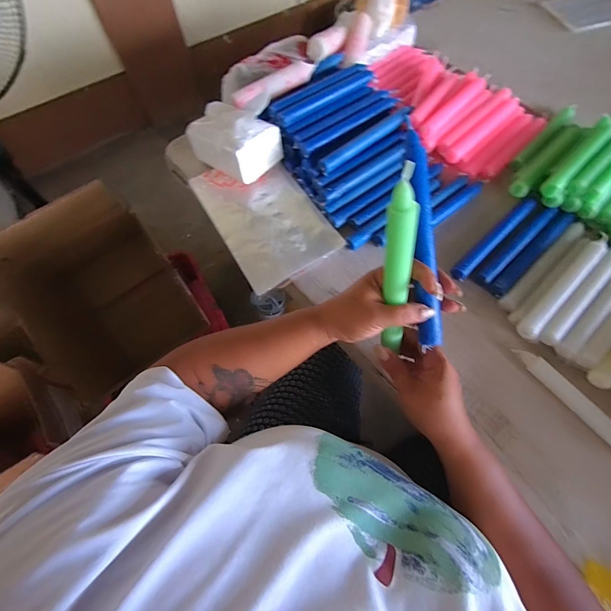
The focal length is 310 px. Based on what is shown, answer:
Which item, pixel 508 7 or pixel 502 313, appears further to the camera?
pixel 508 7

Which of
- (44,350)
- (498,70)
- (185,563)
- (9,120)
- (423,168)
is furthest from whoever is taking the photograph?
(9,120)

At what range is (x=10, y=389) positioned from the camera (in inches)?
36.24

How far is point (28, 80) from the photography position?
1312mm

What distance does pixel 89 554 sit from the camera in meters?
0.158

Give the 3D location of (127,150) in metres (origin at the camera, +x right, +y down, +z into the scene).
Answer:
(-0.959, -0.837, 1.699)

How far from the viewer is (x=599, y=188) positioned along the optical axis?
0.452 m

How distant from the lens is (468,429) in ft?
1.000

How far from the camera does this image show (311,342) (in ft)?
1.131

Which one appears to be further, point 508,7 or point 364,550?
point 508,7

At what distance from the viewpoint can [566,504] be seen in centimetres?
33.7

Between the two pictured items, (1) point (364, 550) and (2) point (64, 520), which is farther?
(1) point (364, 550)

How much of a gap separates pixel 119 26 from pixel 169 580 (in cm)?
192.4

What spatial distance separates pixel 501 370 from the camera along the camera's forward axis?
1.306 ft

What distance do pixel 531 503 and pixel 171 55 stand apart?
2069mm

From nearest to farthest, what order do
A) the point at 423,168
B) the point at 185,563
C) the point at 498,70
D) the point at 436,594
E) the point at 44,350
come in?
1. the point at 185,563
2. the point at 436,594
3. the point at 423,168
4. the point at 498,70
5. the point at 44,350

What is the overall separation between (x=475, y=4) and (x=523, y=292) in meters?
0.865

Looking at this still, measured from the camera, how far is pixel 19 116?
138.5 cm

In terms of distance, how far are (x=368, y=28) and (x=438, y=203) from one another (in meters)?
0.410

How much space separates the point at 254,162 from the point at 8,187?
926 millimetres

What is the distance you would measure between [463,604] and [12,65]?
108.9cm

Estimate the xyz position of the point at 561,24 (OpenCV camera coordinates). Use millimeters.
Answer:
(619, -680, 760)

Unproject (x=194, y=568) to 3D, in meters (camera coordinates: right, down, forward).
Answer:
(-0.060, 0.142, 0.170)
